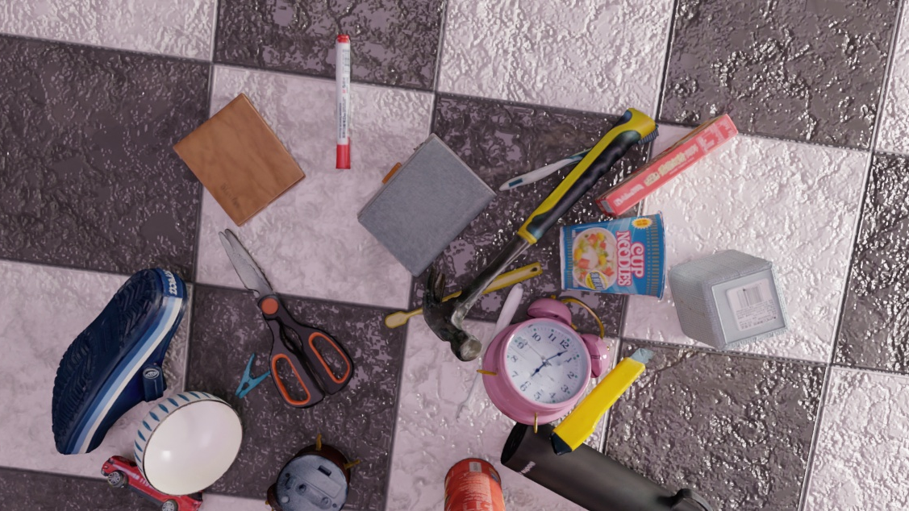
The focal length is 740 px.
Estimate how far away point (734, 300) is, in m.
0.76
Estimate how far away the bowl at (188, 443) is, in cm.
83.5
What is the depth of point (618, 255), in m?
0.76
